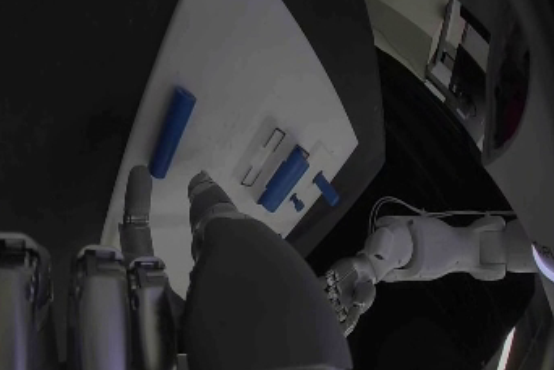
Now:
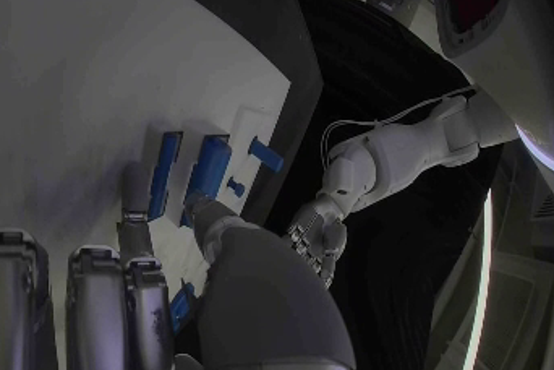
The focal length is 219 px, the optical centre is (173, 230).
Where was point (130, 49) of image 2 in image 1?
[274, 61]
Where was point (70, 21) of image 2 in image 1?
[253, 26]
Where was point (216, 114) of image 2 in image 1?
[303, 135]
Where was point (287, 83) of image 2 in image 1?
[355, 141]
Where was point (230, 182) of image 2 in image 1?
[294, 197]
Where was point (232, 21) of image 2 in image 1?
[331, 74]
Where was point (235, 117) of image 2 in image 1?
[313, 147]
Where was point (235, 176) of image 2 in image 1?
[298, 194]
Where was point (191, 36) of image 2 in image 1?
[306, 72]
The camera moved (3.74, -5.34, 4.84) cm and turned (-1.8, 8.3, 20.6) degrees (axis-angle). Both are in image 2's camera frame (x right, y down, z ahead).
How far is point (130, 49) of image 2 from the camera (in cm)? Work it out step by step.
Same point in image 1: (274, 61)
Lens distortion: too large to triangulate
Depth ≈ 9.7 cm
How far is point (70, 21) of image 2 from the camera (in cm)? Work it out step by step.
Same point in image 1: (253, 26)
Lens distortion: too large to triangulate
Depth ≈ 7.0 cm
